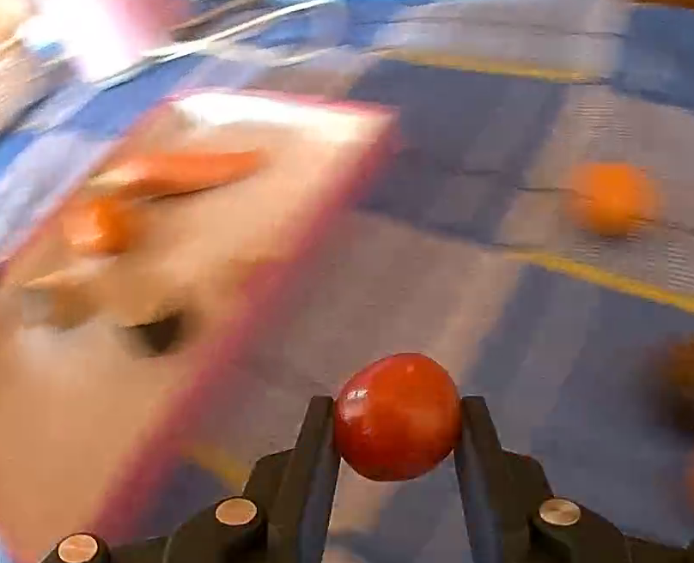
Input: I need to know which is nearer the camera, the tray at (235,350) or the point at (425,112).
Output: tray at (235,350)
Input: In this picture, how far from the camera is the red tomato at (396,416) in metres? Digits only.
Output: 0.105
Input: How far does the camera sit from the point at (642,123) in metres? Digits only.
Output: 0.275
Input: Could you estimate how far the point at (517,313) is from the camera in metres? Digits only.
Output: 0.223
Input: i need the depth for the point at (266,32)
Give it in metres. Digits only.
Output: 0.483
